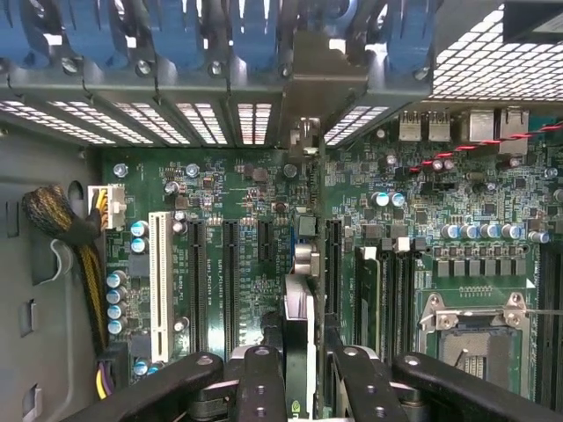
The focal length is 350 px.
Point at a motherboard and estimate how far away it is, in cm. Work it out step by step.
Pixel: (435, 242)
Edges: (105, 245), (541, 263)
Size in pixels = √((541 - 105)² + (263 - 245)²) = 436 px
Actual size ≈ 27.6 cm
Depth = focal length · actual size / size in pixels = 350 · 27.6 / 436 = 22.2 cm
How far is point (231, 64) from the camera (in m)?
0.097
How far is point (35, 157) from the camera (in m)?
0.149
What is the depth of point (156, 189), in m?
0.204
